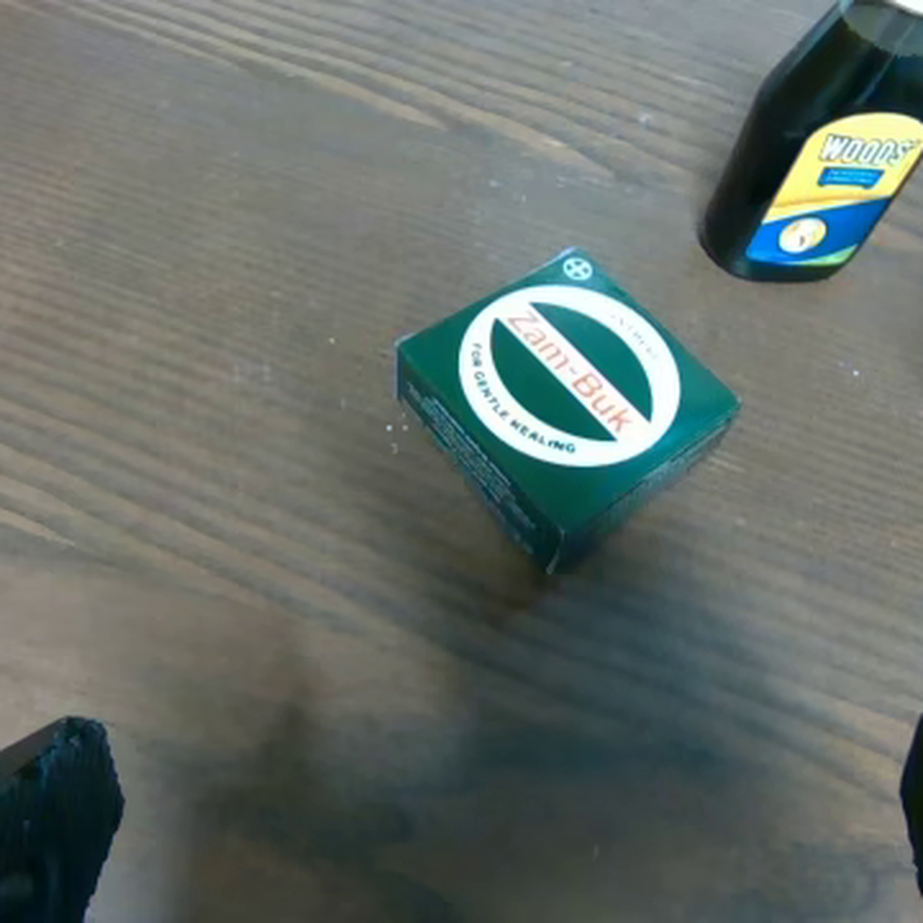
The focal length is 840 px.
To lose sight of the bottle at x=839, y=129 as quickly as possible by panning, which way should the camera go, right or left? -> left
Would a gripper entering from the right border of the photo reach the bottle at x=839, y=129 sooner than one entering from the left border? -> yes
